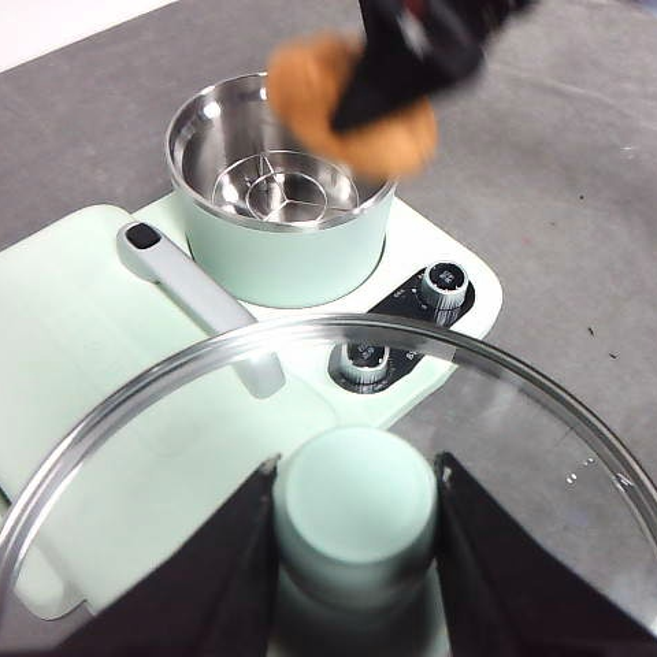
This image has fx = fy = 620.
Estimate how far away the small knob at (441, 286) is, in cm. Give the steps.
Real size ≈ 3.3 cm
Edge pixels: (420, 286), (467, 286)
Size in pixels = 467 − 420 = 47 px
Distance from the camera = focal length × real size / size in pixels = 620 × 3.3 / 47 = 43.5 cm
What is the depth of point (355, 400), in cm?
40.5
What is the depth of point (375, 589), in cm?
9.5
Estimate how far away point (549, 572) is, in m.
0.08
